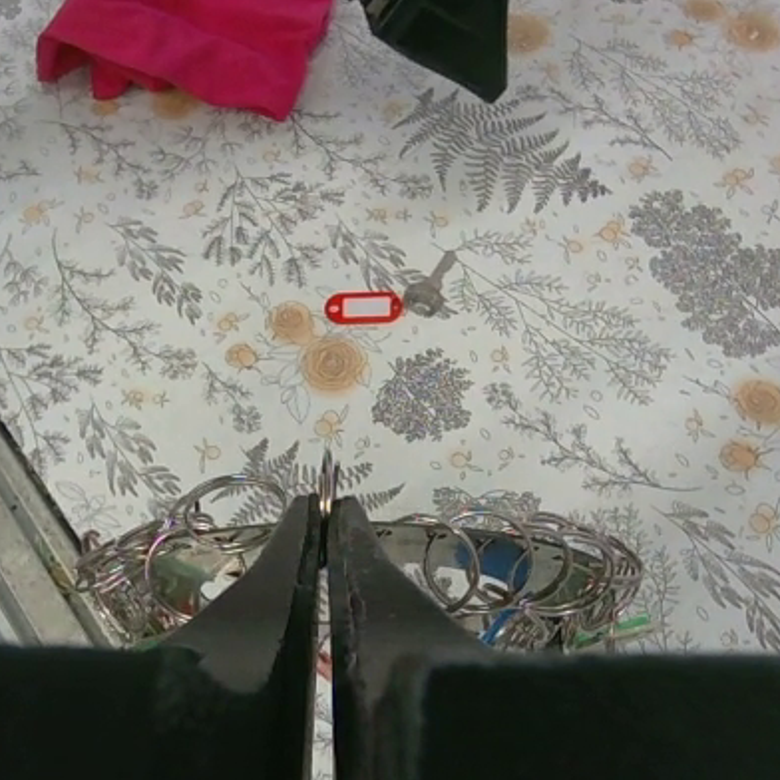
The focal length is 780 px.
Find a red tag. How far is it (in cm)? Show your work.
Pixel: (349, 307)
Edges: (325, 307), (402, 307)
Size in pixels = 402 - 325 = 77 px
True size: about 4.9 cm
Distance from the camera = focal length * true size / size in pixels = 780 * 4.9 / 77 = 49.6 cm
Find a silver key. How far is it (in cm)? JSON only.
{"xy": [424, 297], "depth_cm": 49.5}
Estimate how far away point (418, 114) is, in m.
0.562
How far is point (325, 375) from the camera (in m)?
0.478
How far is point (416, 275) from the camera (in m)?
0.503
